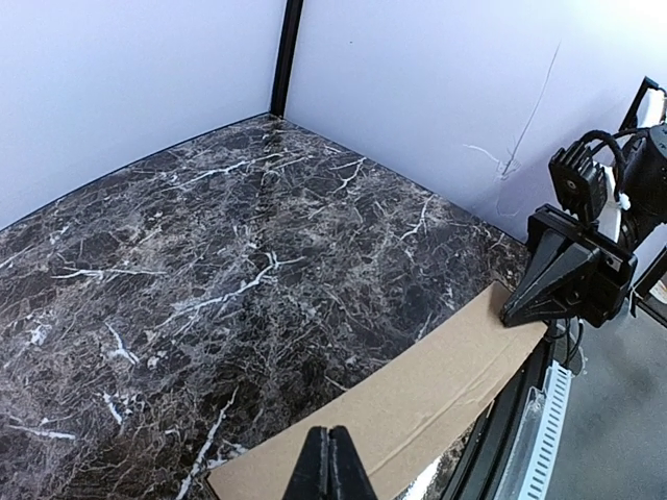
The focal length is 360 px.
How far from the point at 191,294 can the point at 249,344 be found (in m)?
0.102

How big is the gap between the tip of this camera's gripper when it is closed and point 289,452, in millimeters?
79

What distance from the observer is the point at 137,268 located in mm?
435

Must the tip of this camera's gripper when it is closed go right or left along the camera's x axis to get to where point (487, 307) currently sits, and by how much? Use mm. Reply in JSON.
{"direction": "right", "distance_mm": 119}

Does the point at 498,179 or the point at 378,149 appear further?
the point at 378,149

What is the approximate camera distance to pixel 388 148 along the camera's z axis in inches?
32.49

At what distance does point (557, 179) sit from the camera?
206mm

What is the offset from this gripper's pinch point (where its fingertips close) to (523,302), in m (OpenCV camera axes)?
(0.140, -0.017, 0.135)

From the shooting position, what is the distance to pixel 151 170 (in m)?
0.603

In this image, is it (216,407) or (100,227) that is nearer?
(216,407)

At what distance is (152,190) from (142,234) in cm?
11.8

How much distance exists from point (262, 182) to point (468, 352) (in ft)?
1.653

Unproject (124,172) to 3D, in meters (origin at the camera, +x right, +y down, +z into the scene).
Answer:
(-0.373, -0.147, 0.584)

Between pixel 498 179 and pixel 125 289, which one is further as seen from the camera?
pixel 498 179

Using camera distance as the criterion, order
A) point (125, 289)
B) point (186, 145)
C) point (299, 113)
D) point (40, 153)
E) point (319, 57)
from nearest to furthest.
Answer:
point (125, 289) → point (40, 153) → point (186, 145) → point (319, 57) → point (299, 113)

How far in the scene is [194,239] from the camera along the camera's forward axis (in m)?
0.496

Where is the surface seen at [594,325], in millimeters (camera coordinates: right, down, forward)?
(218, 60, 227)

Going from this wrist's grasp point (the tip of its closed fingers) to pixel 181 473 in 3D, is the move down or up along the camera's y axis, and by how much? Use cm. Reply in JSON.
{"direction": "down", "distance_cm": 15.3}

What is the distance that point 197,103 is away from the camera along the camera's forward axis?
0.704 metres

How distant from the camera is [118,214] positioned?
50.0 cm

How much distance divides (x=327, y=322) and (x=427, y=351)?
0.770 feet

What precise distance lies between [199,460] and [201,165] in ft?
1.711

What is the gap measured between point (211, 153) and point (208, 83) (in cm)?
17.4

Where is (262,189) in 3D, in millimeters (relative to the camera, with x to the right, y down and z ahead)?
(-110, -110, 615)

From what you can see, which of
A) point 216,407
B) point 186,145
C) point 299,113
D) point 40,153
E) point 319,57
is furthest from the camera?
point 299,113

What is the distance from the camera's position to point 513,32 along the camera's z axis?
1.747 feet

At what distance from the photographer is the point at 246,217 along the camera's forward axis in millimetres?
551
